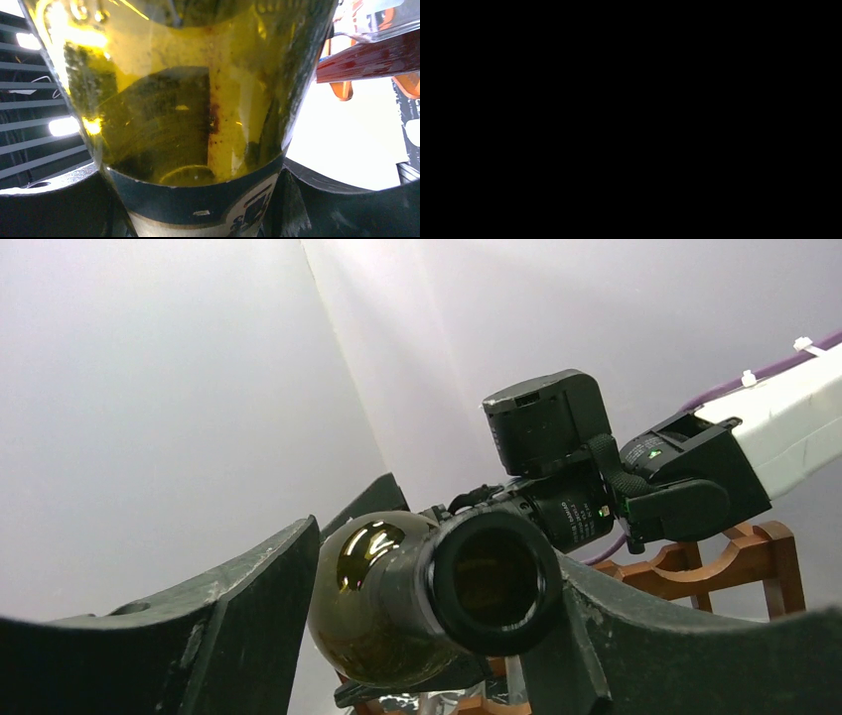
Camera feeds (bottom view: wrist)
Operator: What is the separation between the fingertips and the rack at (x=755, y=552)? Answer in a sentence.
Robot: The straight-line distance between the gripper tips and the rack at (x=755, y=552) is 35.7 cm.
